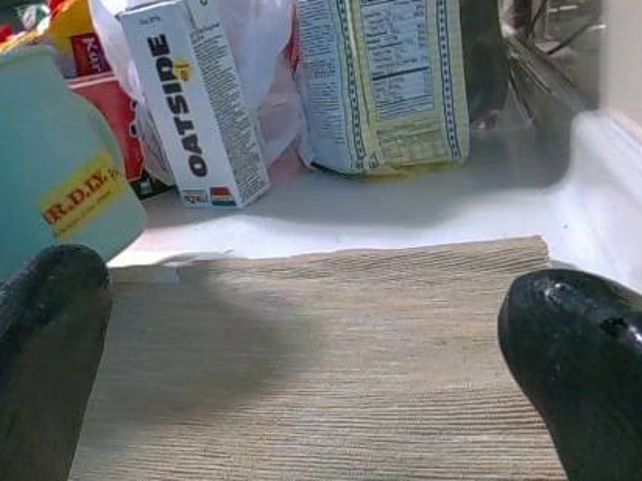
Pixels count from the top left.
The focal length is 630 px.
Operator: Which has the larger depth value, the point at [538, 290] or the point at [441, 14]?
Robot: The point at [441, 14].
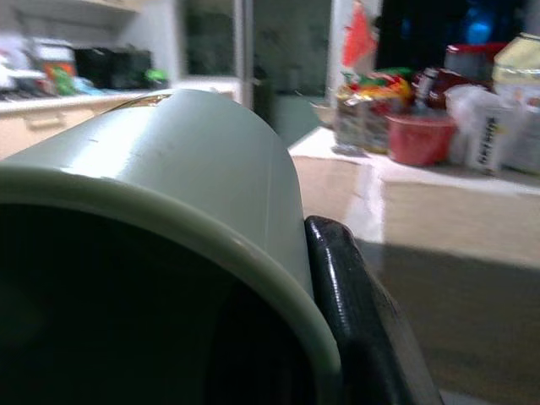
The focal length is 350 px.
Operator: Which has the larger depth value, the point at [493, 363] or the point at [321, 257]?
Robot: The point at [493, 363].
